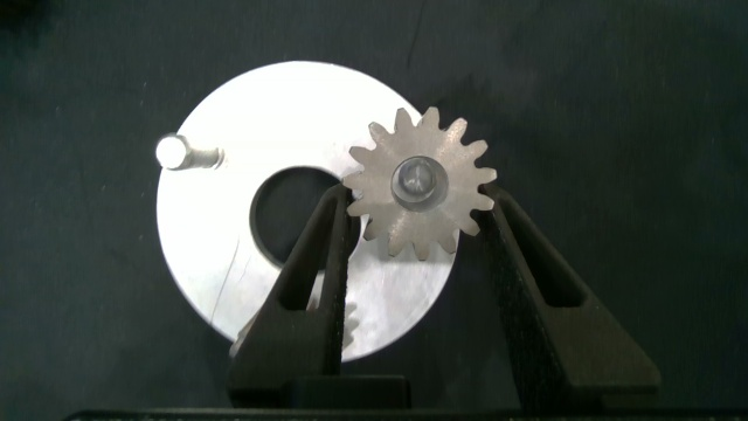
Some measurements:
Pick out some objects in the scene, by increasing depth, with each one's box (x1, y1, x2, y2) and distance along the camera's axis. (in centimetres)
1. metal peg: [155, 133, 223, 170]; 14.1 cm
2. silver metal disc: [157, 62, 455, 361]; 16.4 cm

